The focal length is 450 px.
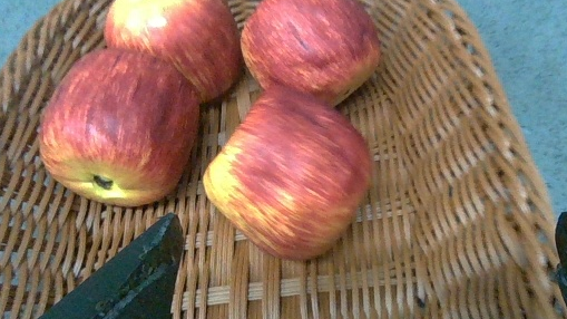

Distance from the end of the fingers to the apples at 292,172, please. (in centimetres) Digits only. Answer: 7.3
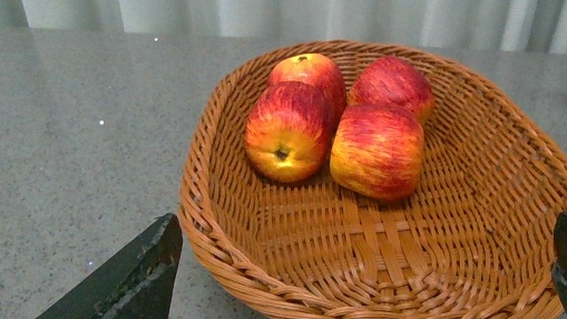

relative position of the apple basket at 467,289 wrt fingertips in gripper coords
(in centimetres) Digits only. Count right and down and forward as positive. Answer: 7.6, 13.9, 9.7
